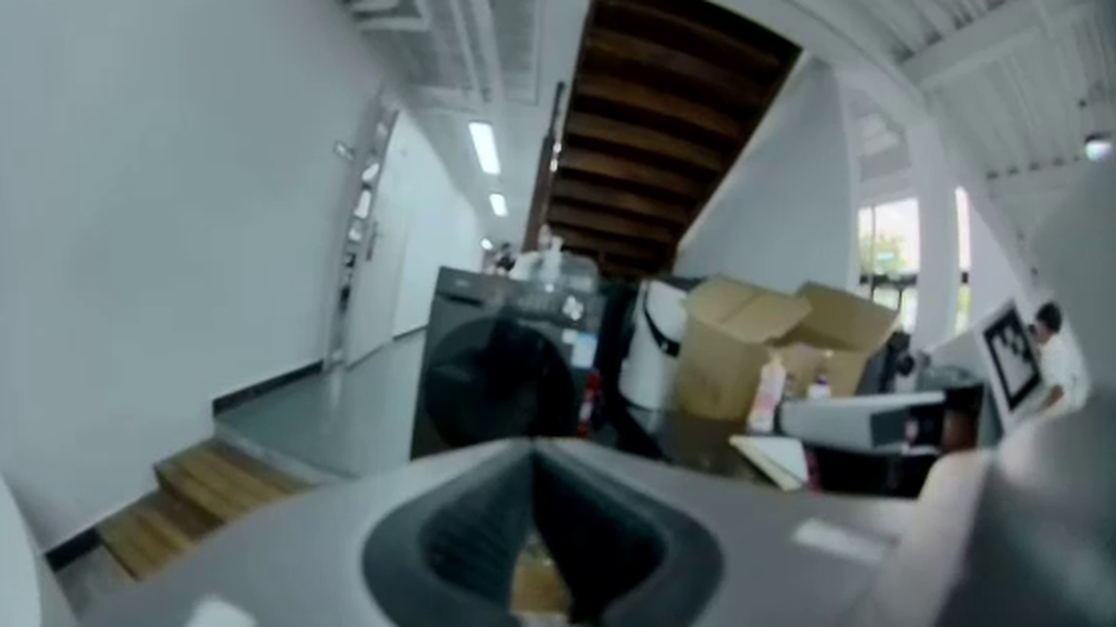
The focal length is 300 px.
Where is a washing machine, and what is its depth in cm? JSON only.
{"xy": [509, 355], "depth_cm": 98.5}
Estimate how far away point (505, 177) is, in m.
4.060
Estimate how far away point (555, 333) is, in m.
0.976
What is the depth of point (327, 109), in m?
1.389
